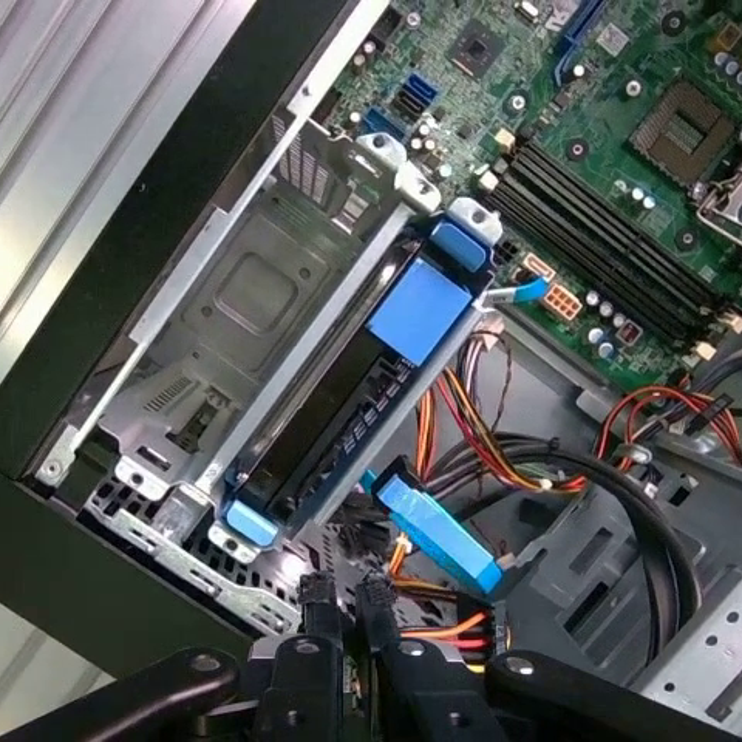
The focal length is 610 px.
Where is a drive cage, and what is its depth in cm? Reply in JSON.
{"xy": [235, 294], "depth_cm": 34.3}
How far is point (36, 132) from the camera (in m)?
0.331
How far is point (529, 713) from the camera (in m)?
0.100
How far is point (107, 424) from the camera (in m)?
0.195
